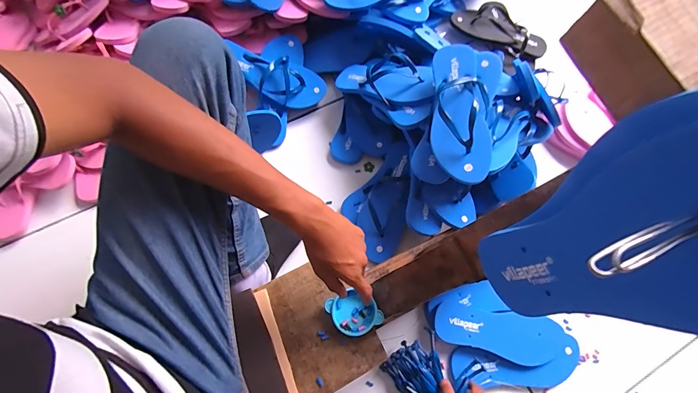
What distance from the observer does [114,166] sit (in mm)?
377

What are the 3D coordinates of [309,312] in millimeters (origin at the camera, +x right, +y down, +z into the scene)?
(-63, 185, 566)

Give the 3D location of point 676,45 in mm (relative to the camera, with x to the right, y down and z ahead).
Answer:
(160, -74, 172)

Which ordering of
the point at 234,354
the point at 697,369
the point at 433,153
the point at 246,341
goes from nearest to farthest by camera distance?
the point at 234,354 < the point at 246,341 < the point at 433,153 < the point at 697,369

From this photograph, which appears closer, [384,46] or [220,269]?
[220,269]

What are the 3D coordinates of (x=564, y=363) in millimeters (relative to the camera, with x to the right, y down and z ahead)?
(392, 303, 640)

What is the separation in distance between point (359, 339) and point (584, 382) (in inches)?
17.29

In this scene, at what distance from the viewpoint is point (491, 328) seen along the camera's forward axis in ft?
2.090

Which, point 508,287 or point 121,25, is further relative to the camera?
point 121,25

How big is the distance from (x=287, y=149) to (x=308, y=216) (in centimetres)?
45.0

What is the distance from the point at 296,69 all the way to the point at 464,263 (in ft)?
1.702

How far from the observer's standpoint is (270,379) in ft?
1.653

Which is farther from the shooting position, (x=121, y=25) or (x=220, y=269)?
(x=121, y=25)

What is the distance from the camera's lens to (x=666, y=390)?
651 millimetres

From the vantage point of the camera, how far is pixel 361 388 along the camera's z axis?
62.2cm

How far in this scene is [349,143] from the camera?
29.83 inches

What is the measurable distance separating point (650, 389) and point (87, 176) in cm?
114.5

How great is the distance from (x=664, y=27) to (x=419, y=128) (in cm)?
45.2

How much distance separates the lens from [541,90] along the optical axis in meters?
0.623

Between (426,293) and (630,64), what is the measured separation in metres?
0.381

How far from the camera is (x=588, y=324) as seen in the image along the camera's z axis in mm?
675

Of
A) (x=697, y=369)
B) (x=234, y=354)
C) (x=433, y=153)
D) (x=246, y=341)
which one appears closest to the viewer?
(x=234, y=354)

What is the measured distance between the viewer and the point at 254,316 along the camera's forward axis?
541 millimetres
